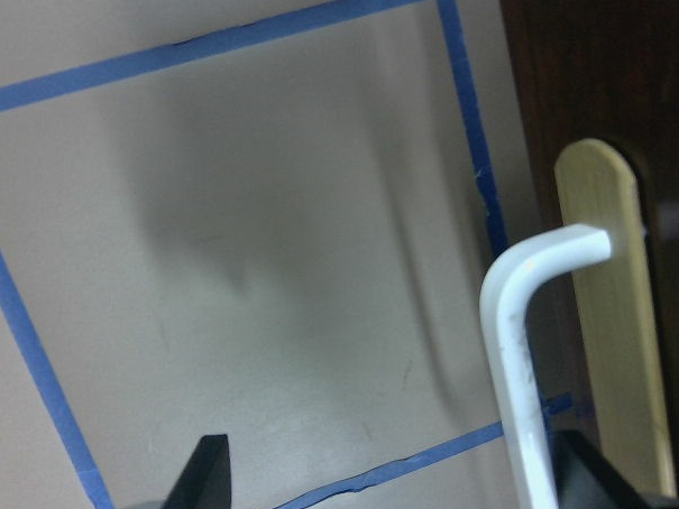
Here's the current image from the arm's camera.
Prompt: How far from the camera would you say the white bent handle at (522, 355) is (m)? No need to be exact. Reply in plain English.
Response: In camera coordinates, the white bent handle at (522, 355) has a depth of 0.17 meters.

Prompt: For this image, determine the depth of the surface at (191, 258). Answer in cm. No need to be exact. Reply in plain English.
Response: The estimated depth of the surface at (191, 258) from the camera is 26 centimeters.

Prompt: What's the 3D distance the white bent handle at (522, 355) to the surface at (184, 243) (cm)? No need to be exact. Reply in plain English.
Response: Measured in 3D, the distance from the white bent handle at (522, 355) to the surface at (184, 243) is 17 centimeters.

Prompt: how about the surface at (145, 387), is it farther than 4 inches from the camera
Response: Yes.

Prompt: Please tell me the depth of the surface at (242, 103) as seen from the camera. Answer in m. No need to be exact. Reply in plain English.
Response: Relative to the camera, the surface at (242, 103) sits at a depth of 0.25 meters.

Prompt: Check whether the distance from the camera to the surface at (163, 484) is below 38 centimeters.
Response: Yes.

